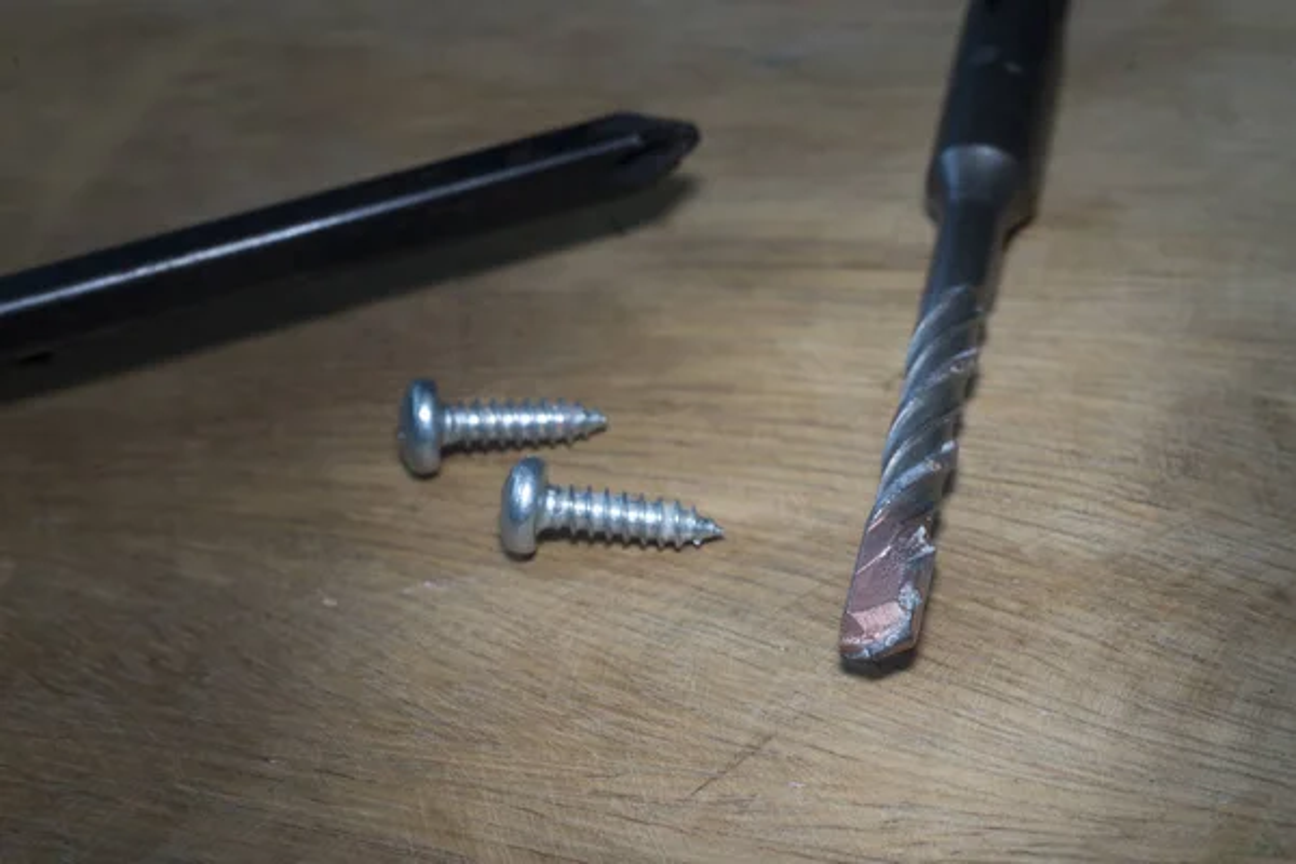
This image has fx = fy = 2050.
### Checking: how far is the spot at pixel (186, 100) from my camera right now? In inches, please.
Around 8.0 inches.

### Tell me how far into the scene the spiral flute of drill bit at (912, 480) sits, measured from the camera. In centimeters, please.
Around 15.8 centimeters.

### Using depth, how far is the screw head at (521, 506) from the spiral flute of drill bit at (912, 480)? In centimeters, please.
Around 3.1 centimeters.

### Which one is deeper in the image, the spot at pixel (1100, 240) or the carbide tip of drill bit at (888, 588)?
The spot at pixel (1100, 240).

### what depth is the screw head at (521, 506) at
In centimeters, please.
Around 16.2 centimeters.

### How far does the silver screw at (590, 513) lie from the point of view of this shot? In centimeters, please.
Around 16.3 centimeters.

